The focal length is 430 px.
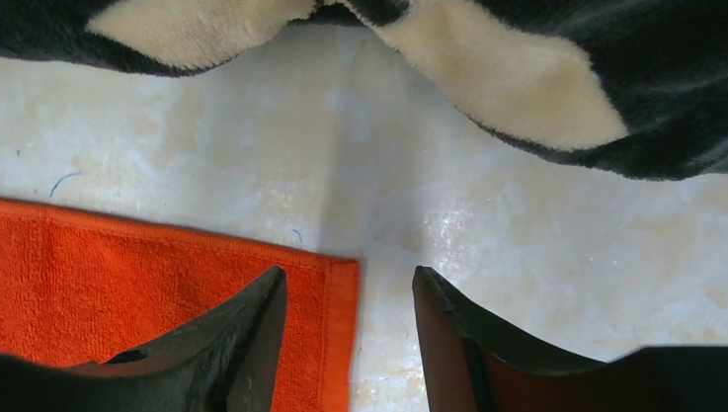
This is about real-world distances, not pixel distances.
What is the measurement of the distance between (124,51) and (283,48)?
7.1 cm

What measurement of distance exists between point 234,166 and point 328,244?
54mm

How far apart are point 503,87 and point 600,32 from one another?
0.03 metres

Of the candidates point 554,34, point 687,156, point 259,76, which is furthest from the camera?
point 259,76

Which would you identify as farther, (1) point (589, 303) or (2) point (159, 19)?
(1) point (589, 303)

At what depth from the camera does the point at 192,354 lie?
0.242 ft

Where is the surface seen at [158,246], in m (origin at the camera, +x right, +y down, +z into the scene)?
(-0.092, 0.018, 0.190)

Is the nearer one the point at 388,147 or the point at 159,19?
the point at 159,19

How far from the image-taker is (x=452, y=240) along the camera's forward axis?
0.624 feet

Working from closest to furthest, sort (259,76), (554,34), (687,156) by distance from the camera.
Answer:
(554,34)
(687,156)
(259,76)

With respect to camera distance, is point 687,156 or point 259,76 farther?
point 259,76

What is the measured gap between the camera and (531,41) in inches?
4.07

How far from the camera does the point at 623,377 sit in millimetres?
38

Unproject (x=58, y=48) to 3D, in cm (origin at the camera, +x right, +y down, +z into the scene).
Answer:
(-8.8, -4.5, 12.3)

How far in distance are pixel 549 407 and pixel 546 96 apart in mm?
90

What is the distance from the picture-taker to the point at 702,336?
19.4 centimetres

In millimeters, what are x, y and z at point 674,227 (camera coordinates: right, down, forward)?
(138, 10, 188)

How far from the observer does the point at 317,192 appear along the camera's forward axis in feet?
0.62

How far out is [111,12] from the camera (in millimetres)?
110

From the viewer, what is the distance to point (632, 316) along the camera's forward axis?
193 mm

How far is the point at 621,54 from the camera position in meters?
0.10

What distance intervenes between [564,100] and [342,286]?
120 millimetres

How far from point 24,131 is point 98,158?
1.35 inches
